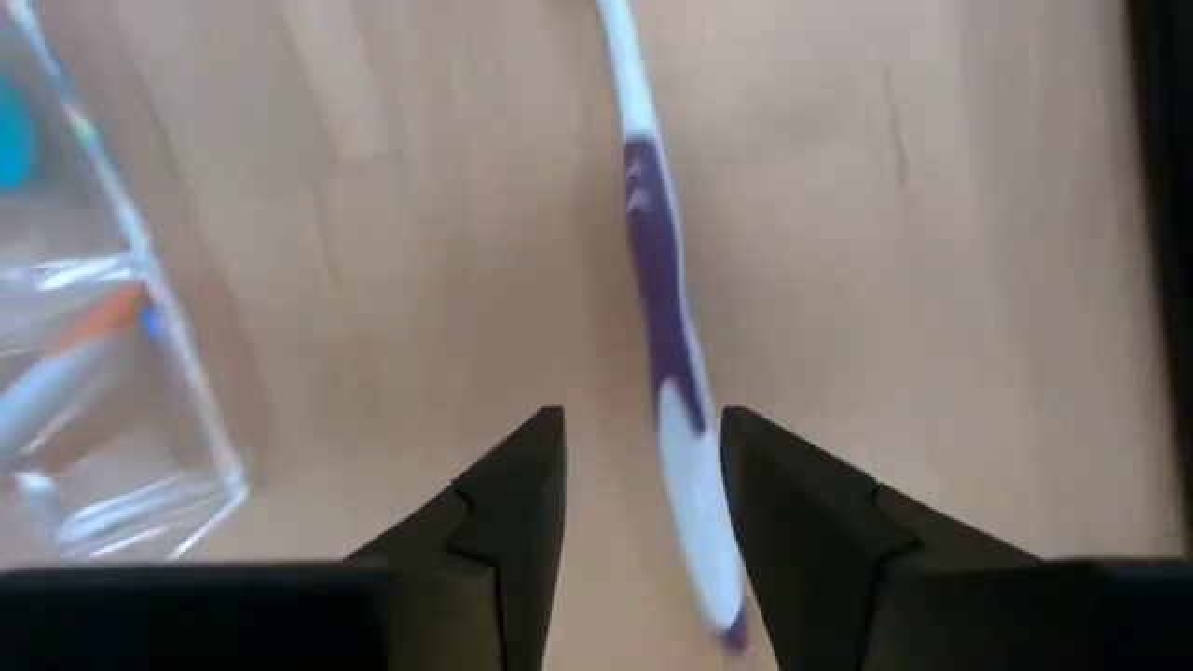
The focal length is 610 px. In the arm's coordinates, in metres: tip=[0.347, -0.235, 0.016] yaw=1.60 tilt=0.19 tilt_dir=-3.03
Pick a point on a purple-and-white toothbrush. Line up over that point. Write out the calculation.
Purple-and-white toothbrush: pixel (651, 319)
Spot straight below the gripper: (644, 397)
Error right in the image ≈ 0.001 m
Error up in the image ≈ 0.017 m
Image right, in the arm's axes = (cos(yaw), sin(yaw)) = (cos(1.60), sin(1.60)) = (-0.029, 1.000)
Image up, in the arm's axes = (-sin(yaw), cos(yaw)) = (-1.000, -0.029)
Move = error right × image right + error up × image up = 0.001 × (-0.029, 1.000) + 0.017 × (-1.000, -0.029) = (-0.017, 0.001) m
Target = tip + move = (0.347, -0.235) + (-0.017, 0.001) = (0.330, -0.234) m
Length of the move = √((-0.017)² + 0.001²) = 0.017 m
Lined up before the move (within 0.02 m)? 0.017 < 0.02, so yes
